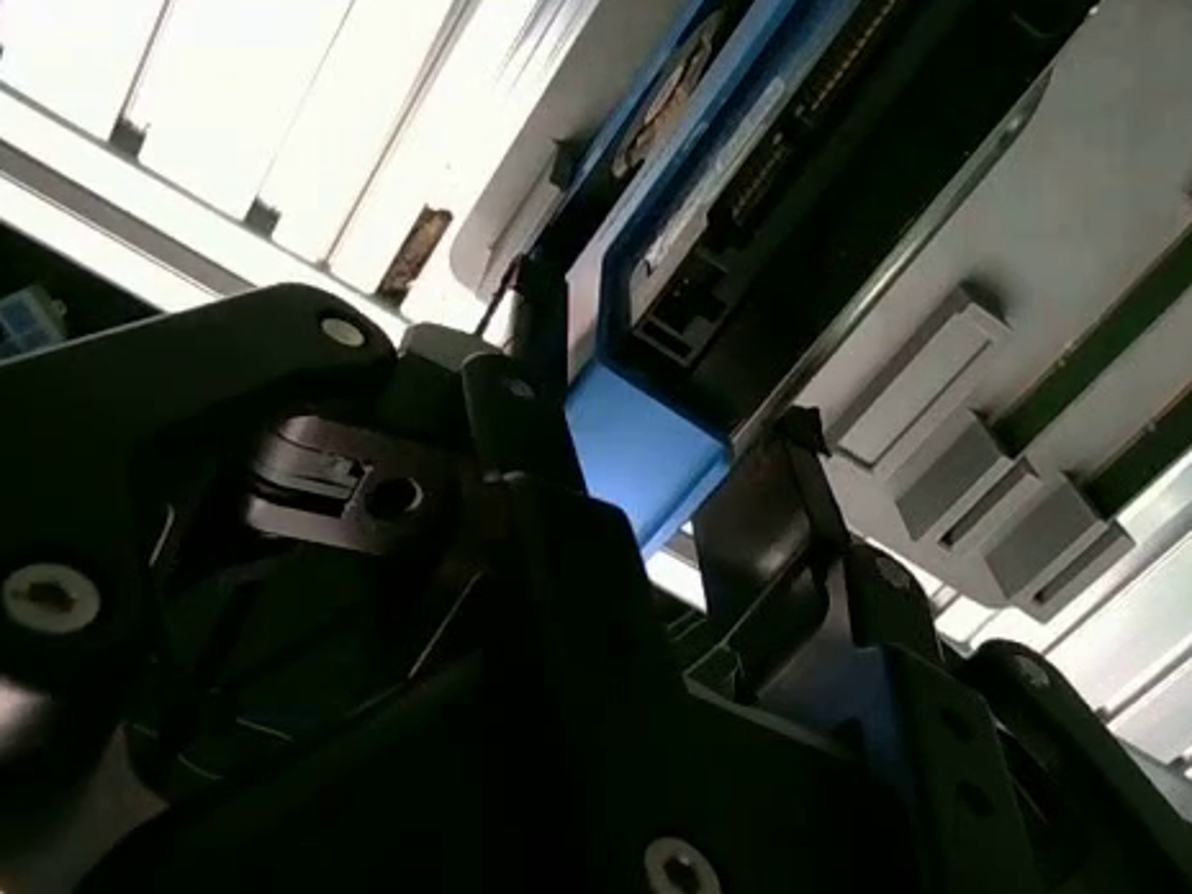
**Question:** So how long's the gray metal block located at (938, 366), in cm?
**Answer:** In real life, the gray metal block located at (938, 366) is about 5.3 centimeters long.

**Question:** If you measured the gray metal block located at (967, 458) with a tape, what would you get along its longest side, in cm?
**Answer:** At full length, the gray metal block located at (967, 458) measures close to 3.4 centimeters.

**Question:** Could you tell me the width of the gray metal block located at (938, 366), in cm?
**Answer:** The breadth of the gray metal block located at (938, 366) is about 2.3 centimeters.

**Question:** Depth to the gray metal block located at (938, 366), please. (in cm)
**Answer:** From the lens, the gray metal block located at (938, 366) is about 27.1 centimeters away.

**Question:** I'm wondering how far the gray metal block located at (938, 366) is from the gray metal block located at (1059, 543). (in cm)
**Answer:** A straight line from the gray metal block located at (1059, 543) to the gray metal block located at (938, 366) would be 6.3 centimeters long.

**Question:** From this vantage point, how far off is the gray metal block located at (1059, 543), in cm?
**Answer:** From the lens, the gray metal block located at (1059, 543) is about 28.4 centimeters away.

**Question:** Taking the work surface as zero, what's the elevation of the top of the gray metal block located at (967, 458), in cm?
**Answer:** The top of the gray metal block located at (967, 458) is 3.0 centimeters above the work surface.

